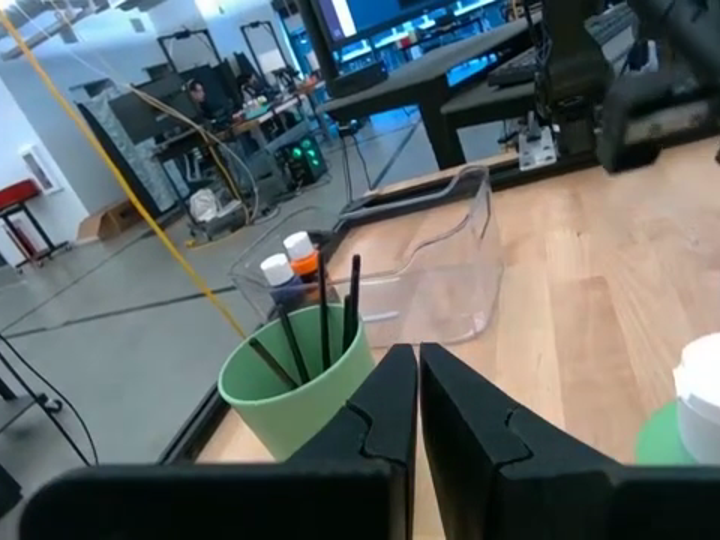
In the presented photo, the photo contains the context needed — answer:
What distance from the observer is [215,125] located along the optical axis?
14.803 feet

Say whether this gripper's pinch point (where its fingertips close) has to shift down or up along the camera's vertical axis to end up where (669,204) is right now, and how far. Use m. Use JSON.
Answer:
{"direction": "up", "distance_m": 0.087}

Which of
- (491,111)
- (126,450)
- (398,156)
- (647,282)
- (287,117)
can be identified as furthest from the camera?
(287,117)

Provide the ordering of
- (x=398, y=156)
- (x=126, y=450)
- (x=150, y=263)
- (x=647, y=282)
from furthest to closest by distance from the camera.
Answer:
(x=150, y=263) → (x=398, y=156) → (x=126, y=450) → (x=647, y=282)

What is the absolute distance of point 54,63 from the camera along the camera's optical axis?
4.860 metres

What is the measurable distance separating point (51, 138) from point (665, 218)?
6229 millimetres

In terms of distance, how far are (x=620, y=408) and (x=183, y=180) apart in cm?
495.4

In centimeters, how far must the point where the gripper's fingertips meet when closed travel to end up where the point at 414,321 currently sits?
32.1

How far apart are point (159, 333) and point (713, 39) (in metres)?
3.147

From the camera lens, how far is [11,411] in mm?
2460

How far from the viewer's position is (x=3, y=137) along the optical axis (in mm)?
5178

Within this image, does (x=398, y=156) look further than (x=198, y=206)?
No

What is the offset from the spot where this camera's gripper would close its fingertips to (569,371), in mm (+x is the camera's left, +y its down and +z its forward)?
(-139, 53, 236)

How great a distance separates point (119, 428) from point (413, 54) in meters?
1.993

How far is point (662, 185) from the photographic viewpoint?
21.01 inches

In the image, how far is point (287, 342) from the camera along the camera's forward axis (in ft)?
1.004

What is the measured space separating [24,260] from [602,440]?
6.596 m

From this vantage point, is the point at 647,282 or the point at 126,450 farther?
the point at 126,450

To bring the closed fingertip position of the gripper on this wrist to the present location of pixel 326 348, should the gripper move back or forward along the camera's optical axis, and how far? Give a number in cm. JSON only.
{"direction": "forward", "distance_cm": 18.9}

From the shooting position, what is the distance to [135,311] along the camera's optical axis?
3.540 m

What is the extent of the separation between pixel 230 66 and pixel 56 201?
255.2cm

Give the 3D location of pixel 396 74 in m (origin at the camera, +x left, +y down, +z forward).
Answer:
(-0.100, -0.530, 1.318)

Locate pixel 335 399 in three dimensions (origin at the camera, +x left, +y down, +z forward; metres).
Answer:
(0.012, 0.066, 0.245)

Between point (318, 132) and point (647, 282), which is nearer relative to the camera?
point (647, 282)

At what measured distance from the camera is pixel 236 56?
4.890m

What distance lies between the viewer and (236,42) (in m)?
4.996

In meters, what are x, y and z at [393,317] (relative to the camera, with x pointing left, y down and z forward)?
(-0.030, 0.042, 0.431)
